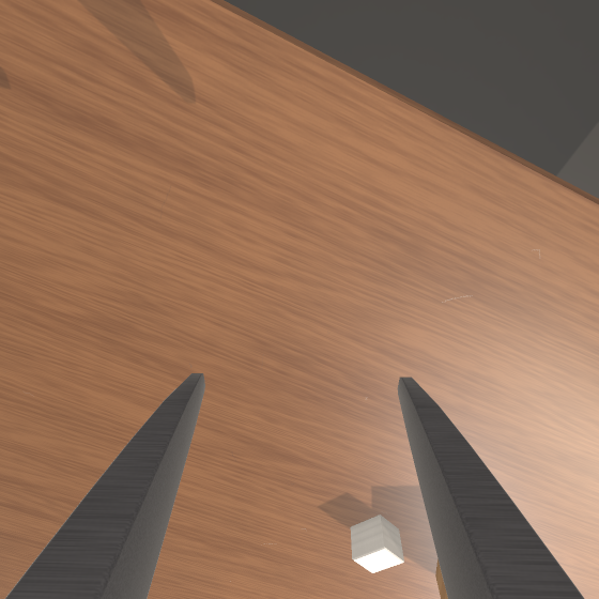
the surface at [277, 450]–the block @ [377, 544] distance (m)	0.10
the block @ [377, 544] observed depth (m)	0.24
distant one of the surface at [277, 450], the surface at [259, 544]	surface at [259, 544]
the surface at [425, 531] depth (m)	0.27
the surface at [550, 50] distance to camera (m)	0.86
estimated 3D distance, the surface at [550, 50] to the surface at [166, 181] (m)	1.11
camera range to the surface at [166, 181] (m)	0.15
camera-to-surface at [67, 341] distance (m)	0.20
